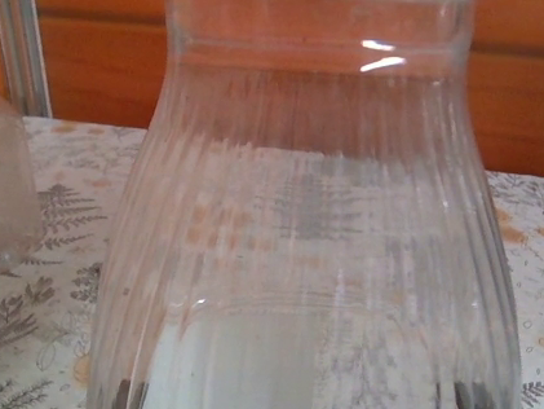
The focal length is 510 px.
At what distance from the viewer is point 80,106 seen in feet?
2.314

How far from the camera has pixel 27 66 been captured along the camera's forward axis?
0.683 meters

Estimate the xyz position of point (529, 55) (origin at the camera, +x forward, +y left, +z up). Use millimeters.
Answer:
(553, -284, 165)

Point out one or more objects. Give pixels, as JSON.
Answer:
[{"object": "ribbed clear bottle", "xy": [304, 313]}]

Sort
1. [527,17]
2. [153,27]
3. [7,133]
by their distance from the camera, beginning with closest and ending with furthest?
1. [7,133]
2. [527,17]
3. [153,27]

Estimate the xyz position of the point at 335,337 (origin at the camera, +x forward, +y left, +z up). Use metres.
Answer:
(0.068, -0.009, -0.018)

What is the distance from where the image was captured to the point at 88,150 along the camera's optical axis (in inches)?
21.72

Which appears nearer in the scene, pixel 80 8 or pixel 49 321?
pixel 49 321

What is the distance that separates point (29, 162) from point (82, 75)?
1.253 feet

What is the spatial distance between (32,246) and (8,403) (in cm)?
14.7

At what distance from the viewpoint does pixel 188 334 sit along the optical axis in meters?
0.067

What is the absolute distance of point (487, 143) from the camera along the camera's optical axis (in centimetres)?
59.6

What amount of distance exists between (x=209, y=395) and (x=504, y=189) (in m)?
0.507

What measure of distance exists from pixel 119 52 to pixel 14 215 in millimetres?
386

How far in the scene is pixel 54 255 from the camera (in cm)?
35.3

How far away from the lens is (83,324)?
28.5 cm

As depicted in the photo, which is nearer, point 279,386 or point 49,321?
point 279,386

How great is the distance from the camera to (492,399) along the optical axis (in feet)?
0.217
